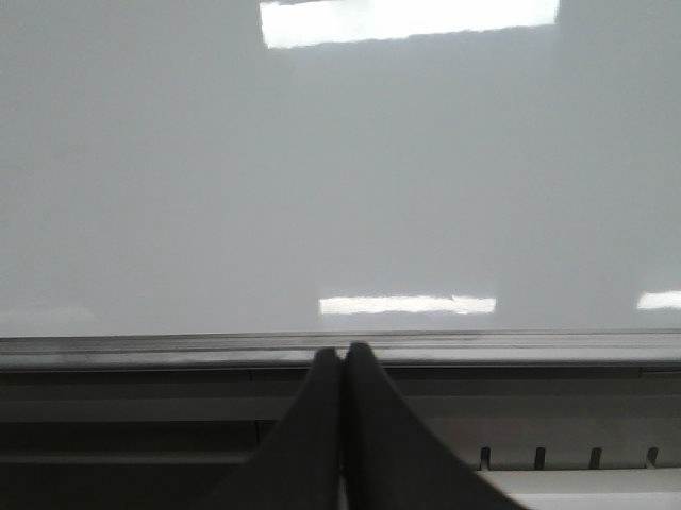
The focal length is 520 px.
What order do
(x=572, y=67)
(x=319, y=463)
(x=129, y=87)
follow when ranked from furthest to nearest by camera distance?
1. (x=129, y=87)
2. (x=572, y=67)
3. (x=319, y=463)

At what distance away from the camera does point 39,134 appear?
13.75 inches

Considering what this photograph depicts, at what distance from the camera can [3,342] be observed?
1.094ft

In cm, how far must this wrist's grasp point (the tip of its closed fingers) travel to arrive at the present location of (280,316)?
21.2

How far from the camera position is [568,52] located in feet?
1.028

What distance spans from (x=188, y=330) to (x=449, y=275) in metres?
0.166

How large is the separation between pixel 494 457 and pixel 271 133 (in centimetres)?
28.3

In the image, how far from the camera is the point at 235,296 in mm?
328

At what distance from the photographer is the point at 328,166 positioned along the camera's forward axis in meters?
0.327

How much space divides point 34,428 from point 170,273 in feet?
0.594

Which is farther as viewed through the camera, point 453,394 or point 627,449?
point 627,449

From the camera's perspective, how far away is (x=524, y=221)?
0.315 m

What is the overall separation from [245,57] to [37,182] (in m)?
0.160

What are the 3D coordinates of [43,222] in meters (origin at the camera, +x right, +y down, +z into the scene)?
(-0.198, -0.014, 0.345)

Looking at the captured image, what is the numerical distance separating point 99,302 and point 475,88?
270 millimetres

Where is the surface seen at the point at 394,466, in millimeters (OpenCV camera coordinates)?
(7, 30, 70)

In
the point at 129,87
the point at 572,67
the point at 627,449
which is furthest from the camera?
the point at 627,449

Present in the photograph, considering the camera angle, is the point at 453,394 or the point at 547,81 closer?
the point at 547,81

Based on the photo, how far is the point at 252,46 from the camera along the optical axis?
0.336 metres

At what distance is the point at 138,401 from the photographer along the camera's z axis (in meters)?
0.370

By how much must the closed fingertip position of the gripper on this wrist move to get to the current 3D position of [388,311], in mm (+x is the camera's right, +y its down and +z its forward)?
(26, 10, 203)

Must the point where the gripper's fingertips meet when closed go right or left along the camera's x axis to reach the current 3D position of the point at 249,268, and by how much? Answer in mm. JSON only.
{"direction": "left", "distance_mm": 61}

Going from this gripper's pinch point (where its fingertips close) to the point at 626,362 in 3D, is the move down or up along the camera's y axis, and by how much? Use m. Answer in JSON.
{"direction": "down", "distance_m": 0.036}

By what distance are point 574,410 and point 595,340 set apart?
0.265 ft

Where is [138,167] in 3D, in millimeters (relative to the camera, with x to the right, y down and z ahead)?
(-134, -50, 340)

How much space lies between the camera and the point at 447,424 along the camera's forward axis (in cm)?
37.5
